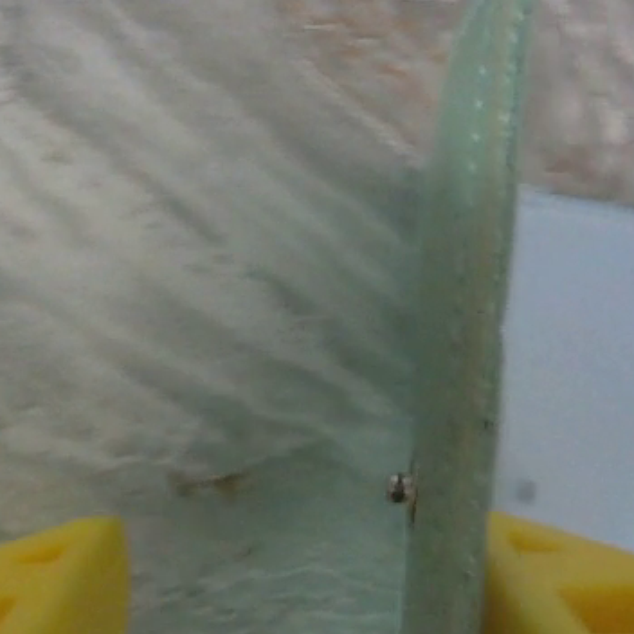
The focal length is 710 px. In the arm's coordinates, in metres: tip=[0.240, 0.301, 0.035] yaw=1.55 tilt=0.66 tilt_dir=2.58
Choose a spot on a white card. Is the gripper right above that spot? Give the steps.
White card: pixel (622, 371)
Where the gripper would land: (233, 515)
Offset right in the picture ~ 0.088 m
Offset up in the picture ~ 0.021 m
Picture right, in the arm's axes = (cos(yaw), sin(yaw)) = (cos(1.55), sin(1.55)) = (0.021, 1.000)
Picture up, in the arm's axes = (-sin(yaw), cos(yaw)) = (-1.000, 0.021)
Move = offset right * picture right + offset up * picture up = 0.088 * (0.021, 1.000) + 0.021 * (-1.000, 0.021) = (-0.019, 0.088) m
Goal = tip + move = (0.240, 0.301) + (-0.019, 0.088) = (0.221, 0.389) m
Distance to move = sqrt((-0.019)**2 + 0.088**2) = 0.090 m
Lined up (within 0.02 m)? 0.090 >= 0.02, so no
